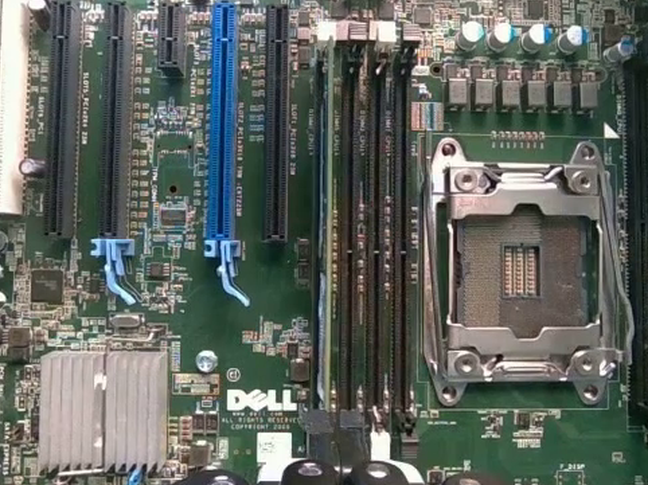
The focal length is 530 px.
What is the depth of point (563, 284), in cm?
20.6
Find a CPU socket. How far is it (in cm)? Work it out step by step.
Position in the image: (522, 281)
Opposite edges: (527, 164), (527, 380)
Size in pixels = 380 - 164 = 216 px
Actual size ~ 8.4 cm
Distance = focal length * actual size / size in pixels = 530 * 8.4 / 216 = 20.6 cm
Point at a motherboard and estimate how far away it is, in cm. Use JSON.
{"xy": [328, 190], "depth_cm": 20.1}
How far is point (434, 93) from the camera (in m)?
0.21
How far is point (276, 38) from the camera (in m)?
0.20
